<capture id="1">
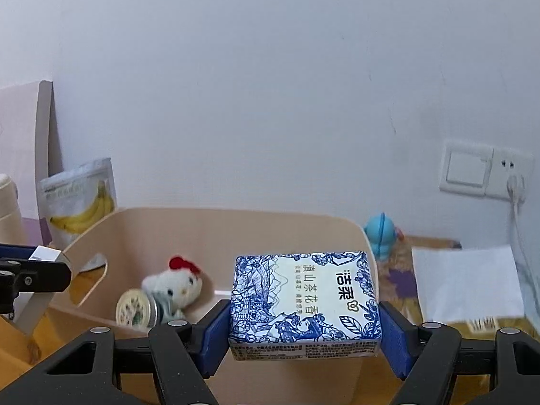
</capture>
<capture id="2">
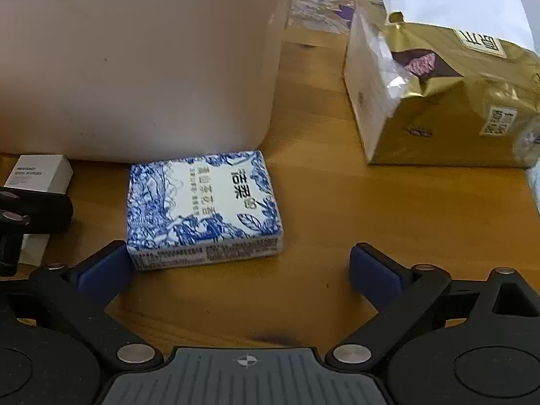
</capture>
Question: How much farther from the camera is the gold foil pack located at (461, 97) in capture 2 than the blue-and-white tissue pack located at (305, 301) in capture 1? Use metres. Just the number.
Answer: 0.028

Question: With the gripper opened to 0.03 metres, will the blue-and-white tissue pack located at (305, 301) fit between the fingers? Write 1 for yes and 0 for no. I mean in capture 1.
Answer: 0

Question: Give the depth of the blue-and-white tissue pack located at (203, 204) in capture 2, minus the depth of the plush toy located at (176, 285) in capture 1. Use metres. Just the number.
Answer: -0.229

